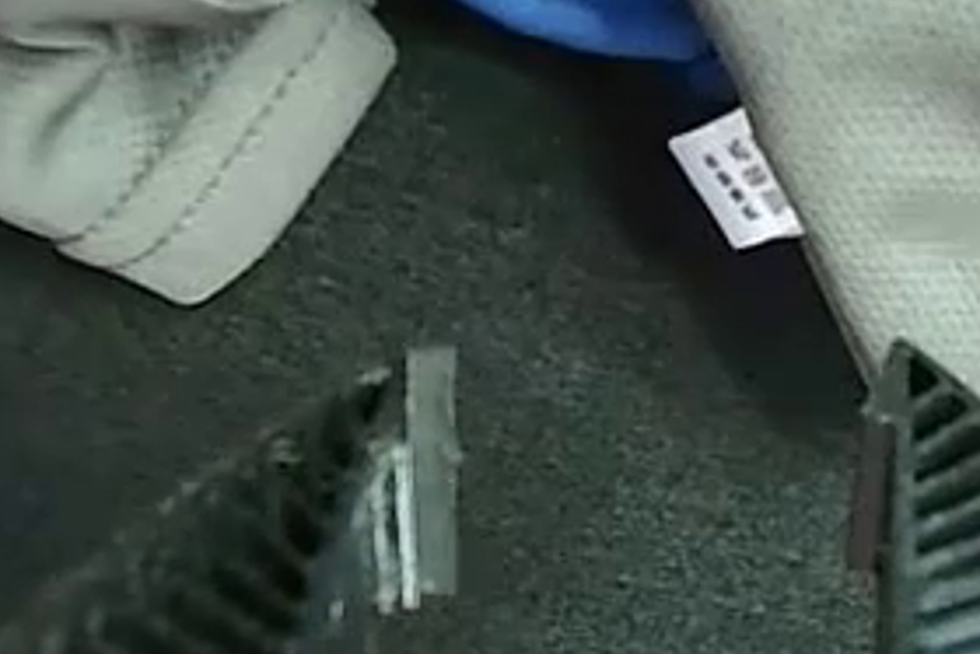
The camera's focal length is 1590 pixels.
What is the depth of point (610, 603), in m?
0.195
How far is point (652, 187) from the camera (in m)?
0.178
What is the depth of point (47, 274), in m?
0.182
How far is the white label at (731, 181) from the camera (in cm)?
18.3
